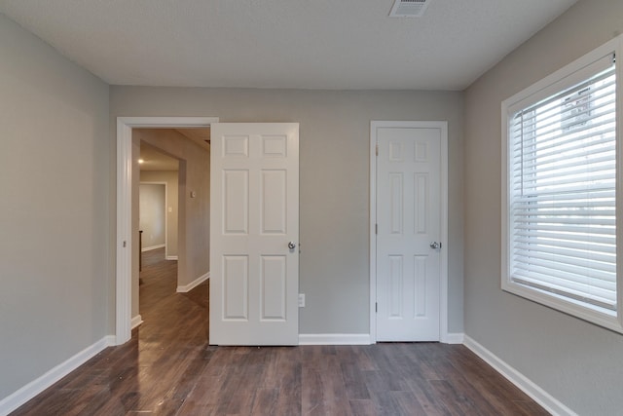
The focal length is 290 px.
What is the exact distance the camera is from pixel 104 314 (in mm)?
2645

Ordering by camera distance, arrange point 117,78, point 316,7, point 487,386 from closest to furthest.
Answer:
point 316,7 → point 487,386 → point 117,78

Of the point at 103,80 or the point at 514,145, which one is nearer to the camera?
the point at 514,145

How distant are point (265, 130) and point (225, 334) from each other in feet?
6.36

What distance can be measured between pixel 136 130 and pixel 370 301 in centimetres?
308

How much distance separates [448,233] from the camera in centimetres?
276

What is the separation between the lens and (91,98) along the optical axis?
2.49m

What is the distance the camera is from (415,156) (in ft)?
9.09

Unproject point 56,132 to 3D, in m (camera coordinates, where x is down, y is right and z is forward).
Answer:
(-0.56, -1.90, 2.14)

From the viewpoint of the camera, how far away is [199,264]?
4887mm

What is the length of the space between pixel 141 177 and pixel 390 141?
7.81m

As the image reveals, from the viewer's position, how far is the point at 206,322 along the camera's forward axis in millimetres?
3191

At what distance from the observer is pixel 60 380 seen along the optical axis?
210cm

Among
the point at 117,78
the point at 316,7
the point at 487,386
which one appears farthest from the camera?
the point at 117,78

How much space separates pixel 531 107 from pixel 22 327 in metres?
3.71

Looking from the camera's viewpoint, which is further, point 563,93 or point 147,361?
point 147,361

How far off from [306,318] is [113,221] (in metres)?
2.04

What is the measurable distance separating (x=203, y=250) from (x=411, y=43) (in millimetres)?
4510

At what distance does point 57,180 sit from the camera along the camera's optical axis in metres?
2.14

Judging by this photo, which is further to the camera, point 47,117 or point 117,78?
point 117,78

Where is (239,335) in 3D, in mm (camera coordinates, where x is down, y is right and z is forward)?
(1186, -666, 2656)

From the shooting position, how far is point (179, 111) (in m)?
2.73

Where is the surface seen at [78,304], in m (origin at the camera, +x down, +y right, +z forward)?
(0.79, -1.90, 2.33)
